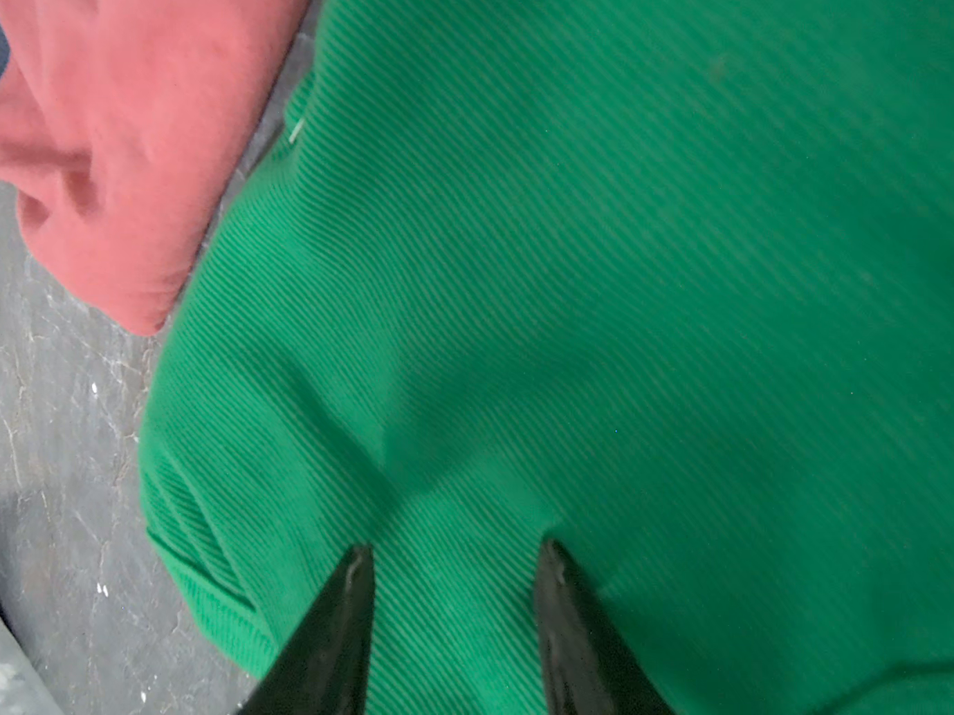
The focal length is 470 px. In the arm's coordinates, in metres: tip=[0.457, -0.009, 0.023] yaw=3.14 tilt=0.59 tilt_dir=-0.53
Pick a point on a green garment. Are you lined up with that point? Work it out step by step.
Green garment: at (676, 267)
Where the gripper would land: (470, 565)
Offset right in the image ≈ 0.033 m
Offset up in the image ≈ 0.058 m
Image right, in the arm's axes = (cos(yaw), sin(yaw)) = (cos(3.14), sin(3.14)) = (-1.000, 0.002)
Image up, in the arm's axes = (-sin(yaw), cos(yaw)) = (-0.002, -1.000)
Move = offset right × image right + offset up × image up = 0.033 × (-1.000, 0.002) + 0.058 × (-0.002, -1.000) = (-0.033, -0.058) m
New position = tip + move = (0.457, -0.009) + (-0.033, -0.058) = (0.424, -0.067) m
Distance to move = √((-0.033)² + (-0.058)²) = 0.067 m
Lined up (within 0.02 m)? 0.067 ≥ 0.02, so no
